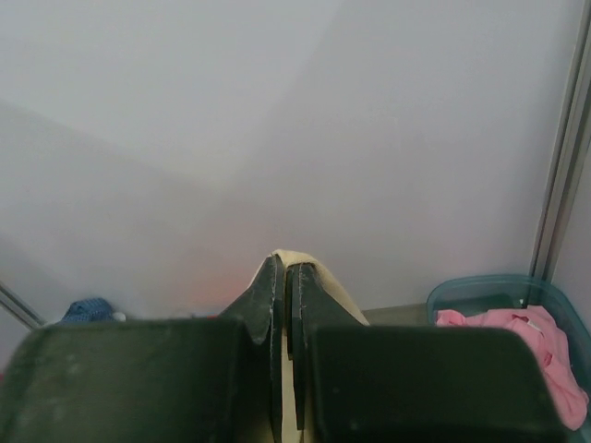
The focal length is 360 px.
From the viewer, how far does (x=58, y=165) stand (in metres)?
0.637

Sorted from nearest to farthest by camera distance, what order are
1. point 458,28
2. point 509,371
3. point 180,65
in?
point 509,371 < point 458,28 < point 180,65

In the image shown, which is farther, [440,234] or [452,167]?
[440,234]

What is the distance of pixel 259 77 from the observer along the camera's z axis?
521 mm

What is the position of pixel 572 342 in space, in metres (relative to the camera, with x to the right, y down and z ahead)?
(0.479, 0.212, 0.621)

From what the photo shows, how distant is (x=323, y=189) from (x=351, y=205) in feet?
0.200

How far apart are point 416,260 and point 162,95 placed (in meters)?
0.556

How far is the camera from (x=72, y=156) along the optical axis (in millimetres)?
624

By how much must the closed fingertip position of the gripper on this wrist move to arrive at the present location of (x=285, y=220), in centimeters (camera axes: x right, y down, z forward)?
(-1.8, -2.0, 53.8)

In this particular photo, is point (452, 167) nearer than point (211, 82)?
No

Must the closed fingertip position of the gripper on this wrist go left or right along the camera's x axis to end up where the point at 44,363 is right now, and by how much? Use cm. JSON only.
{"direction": "left", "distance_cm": 2.0}

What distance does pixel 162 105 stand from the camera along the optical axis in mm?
556

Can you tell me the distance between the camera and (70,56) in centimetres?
51.7

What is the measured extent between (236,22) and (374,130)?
0.250m

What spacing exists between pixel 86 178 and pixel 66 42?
235mm

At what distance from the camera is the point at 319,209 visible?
0.665 meters

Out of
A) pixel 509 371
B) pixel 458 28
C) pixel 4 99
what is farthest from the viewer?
pixel 4 99

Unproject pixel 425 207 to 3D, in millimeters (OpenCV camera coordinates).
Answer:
(231, -25, 649)

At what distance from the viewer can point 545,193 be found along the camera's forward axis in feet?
1.998

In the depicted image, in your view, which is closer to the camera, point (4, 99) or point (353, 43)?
point (353, 43)

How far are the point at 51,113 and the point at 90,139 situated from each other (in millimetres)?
65

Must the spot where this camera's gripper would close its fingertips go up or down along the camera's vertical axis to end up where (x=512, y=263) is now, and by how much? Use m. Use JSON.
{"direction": "down", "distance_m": 0.068}

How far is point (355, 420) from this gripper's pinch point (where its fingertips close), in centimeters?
11.8

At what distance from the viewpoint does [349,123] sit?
21.91 inches

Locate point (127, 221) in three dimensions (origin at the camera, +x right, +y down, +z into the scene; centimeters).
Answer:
(-33.5, 0.2, 71.2)

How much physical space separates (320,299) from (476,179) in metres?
0.597

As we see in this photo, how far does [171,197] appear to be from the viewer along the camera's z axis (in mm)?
668
